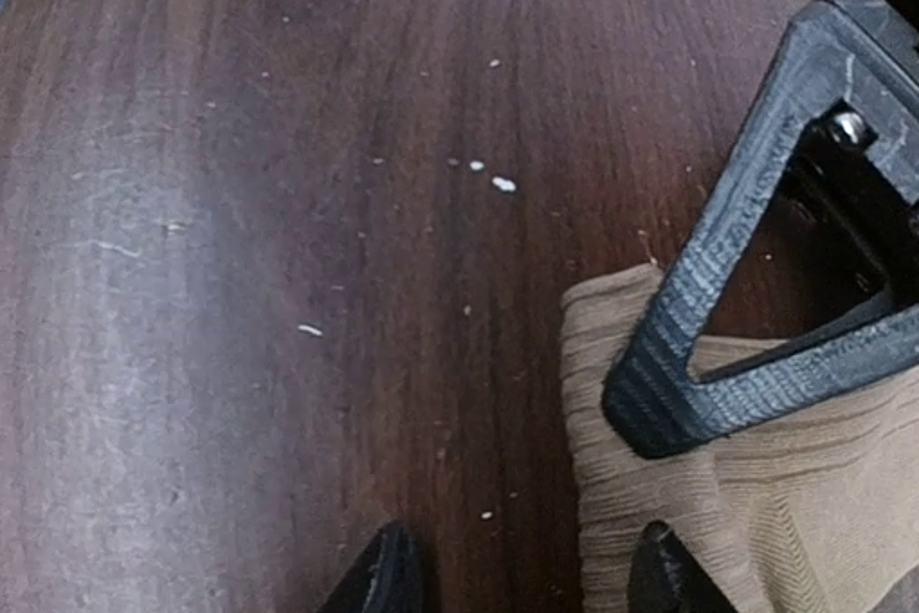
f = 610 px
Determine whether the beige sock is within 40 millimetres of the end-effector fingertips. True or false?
False.
